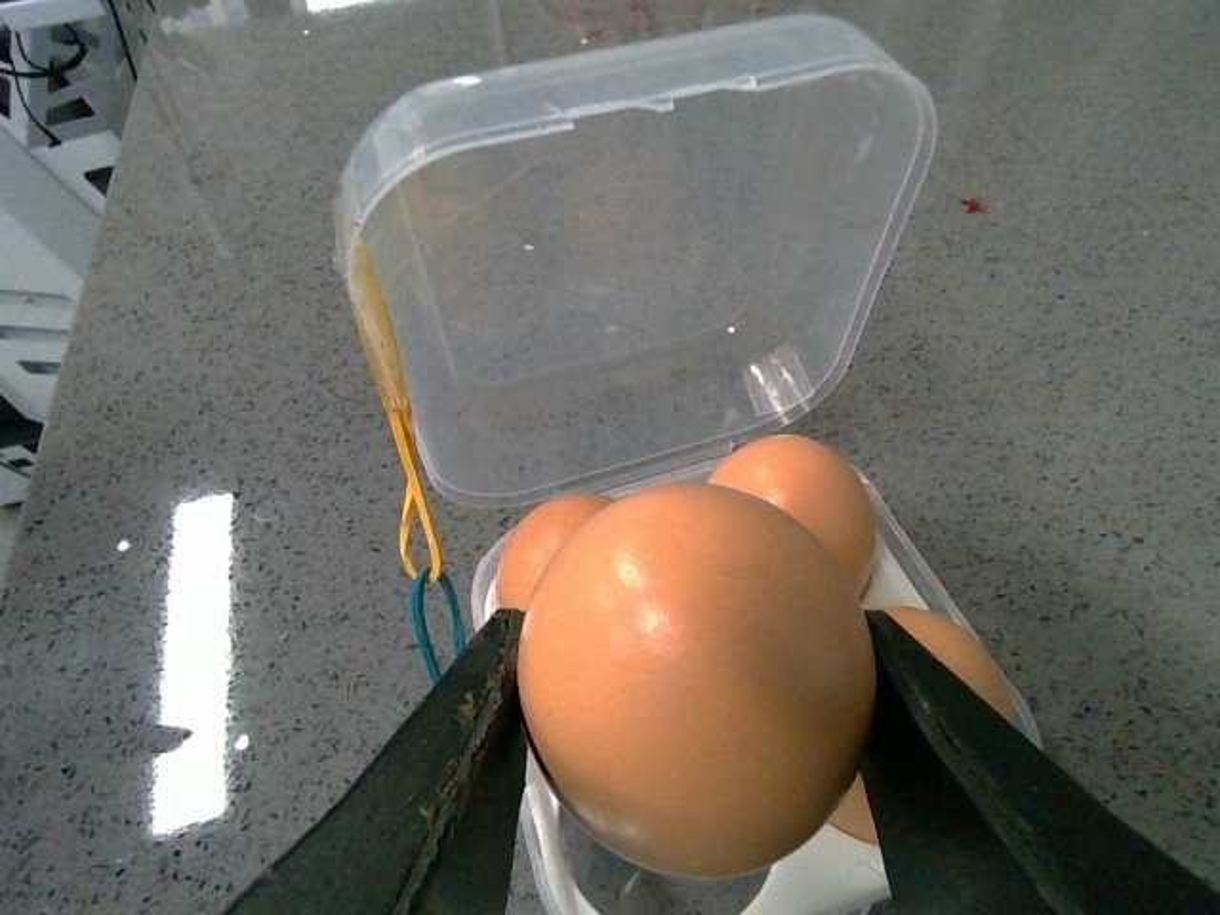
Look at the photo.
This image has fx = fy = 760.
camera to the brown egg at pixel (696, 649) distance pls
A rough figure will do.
~74 mm.
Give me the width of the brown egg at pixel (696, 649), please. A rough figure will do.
~39 mm.
